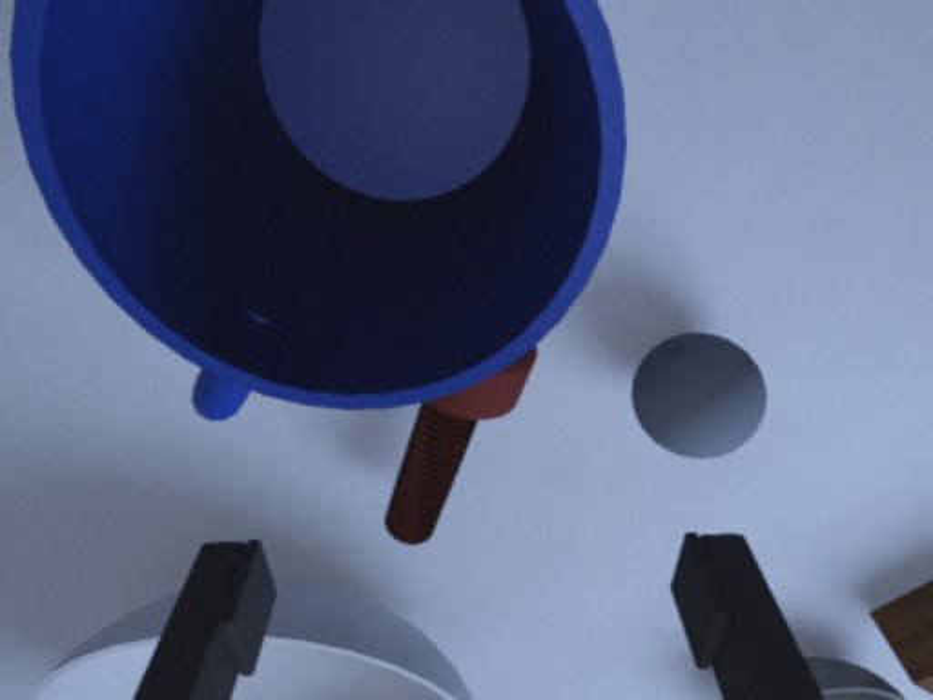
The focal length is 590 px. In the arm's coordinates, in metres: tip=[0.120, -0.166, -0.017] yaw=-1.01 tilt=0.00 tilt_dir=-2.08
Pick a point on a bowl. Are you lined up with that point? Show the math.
Bowl: at (279, 664)
Where the gripper would land: (469, 385)
Error right in the image ≈ -0.101 m
Error up in the image ≈ -0.202 m
Image right, in the arm's axes = (cos(yaw), sin(yaw)) = (cos(-1.01), sin(-1.01)) = (0.532, -0.847)
Image up, in the arm's axes = (-sin(yaw), cos(yaw)) = (0.847, 0.532)
Move = error right × image right + error up × image up = -0.101 × (0.532, -0.847) + (-0.202) × (0.847, 0.532) = (-0.225, -0.022) m
Target = tip + move = (0.120, -0.166) + (-0.225, -0.022) = (-0.105, -0.188) m
Distance to move = √((-0.225)² + (-0.022)²) = 0.226 m
Lined up (within 0.02 m)? 0.226 ≥ 0.02, so no
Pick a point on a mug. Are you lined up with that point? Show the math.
Mug: at (327, 181)
Where the gripper would land: (469, 385)
Error right in the image ≈ -0.037 m
Error up in the image ≈ 0.048 m
Image right, in the arm's axes = (cos(yaw), sin(yaw)) = (cos(-1.01), sin(-1.01)) = (0.532, -0.847)
Image up, in the arm's axes = (-sin(yaw), cos(yaw)) = (0.847, 0.532)
Move = error right × image right + error up × image up = -0.037 × (0.532, -0.847) + 0.048 × (0.847, 0.532) = (0.021, 0.057) m
Target = tip + move = (0.120, -0.166) + (0.021, 0.057) = (0.141, -0.109) m
Distance to move = √(0.021² + 0.057²) = 0.061 m
Lined up (within 0.02 m)? 0.061 ≥ 0.02, so no
